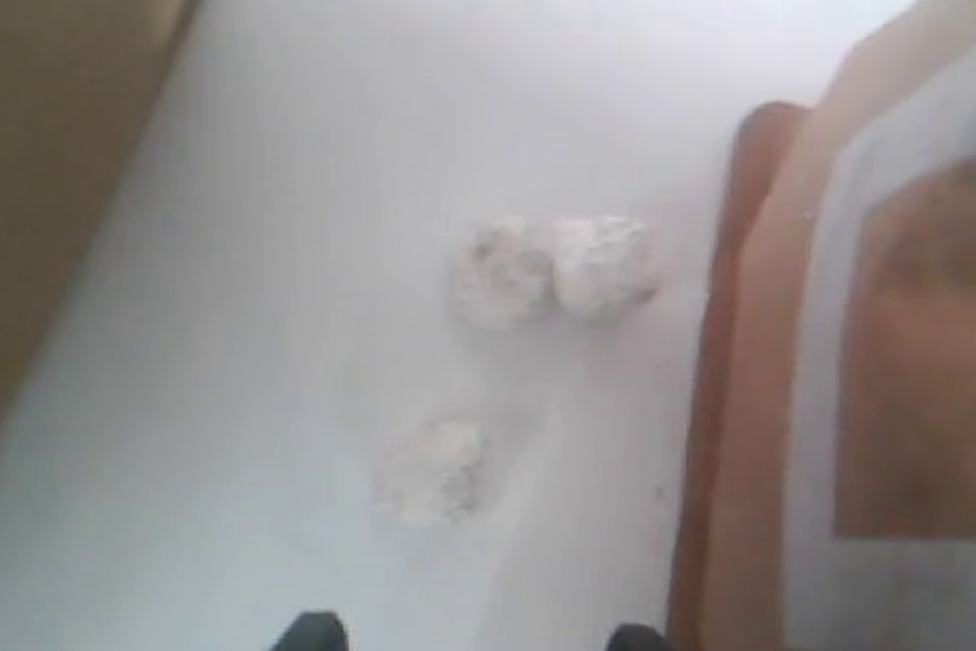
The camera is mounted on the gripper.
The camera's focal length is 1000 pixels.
the small white scrap at 427,480, width -> Roughly 0.017 meters.
